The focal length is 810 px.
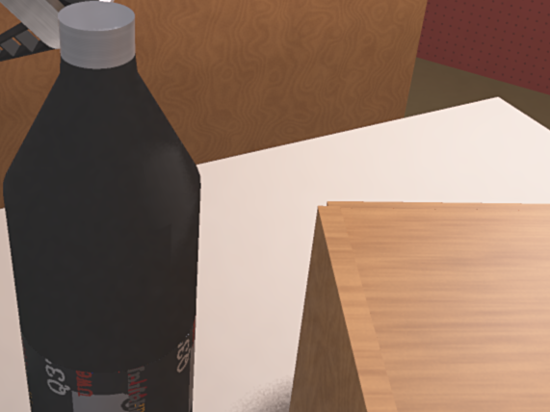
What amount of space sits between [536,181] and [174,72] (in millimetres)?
413

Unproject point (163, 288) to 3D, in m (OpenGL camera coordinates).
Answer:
(-0.049, -0.036, -0.356)

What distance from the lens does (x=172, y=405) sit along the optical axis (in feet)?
1.342

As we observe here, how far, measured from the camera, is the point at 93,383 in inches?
14.69

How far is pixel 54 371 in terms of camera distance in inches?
14.76

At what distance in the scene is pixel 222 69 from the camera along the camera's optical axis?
0.959 meters

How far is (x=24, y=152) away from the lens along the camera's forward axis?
0.336 m

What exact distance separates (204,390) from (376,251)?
0.341 m

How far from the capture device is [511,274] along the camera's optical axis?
25.3 cm

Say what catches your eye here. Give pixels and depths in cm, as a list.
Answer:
- bottle (105, 259): 33.1 cm

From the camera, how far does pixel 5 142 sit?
0.868m

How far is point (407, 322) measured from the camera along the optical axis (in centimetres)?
23.2

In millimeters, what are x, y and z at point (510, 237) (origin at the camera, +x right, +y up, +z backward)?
(77, -10, -269)
